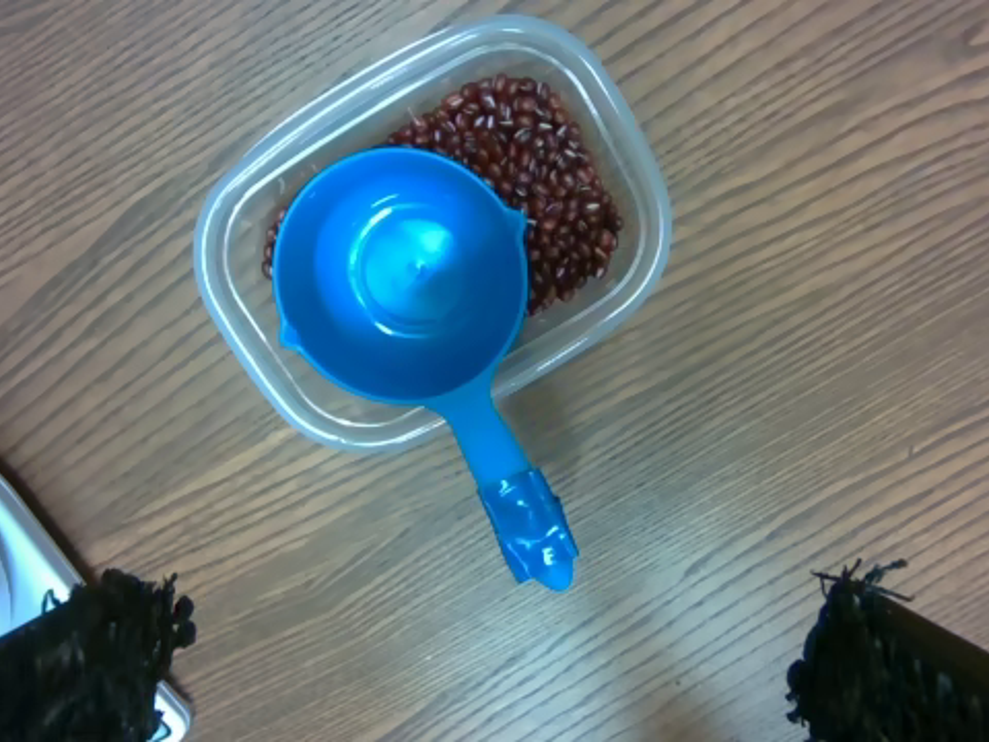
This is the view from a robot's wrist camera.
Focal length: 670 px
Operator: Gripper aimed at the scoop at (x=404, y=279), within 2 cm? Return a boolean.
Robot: false
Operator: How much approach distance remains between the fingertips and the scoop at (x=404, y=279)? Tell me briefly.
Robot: 18.8 cm from the fingertips.
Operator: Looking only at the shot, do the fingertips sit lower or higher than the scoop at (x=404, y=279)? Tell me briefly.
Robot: The fingertips are lower in the shot.
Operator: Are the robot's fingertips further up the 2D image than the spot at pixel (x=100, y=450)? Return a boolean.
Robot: False.
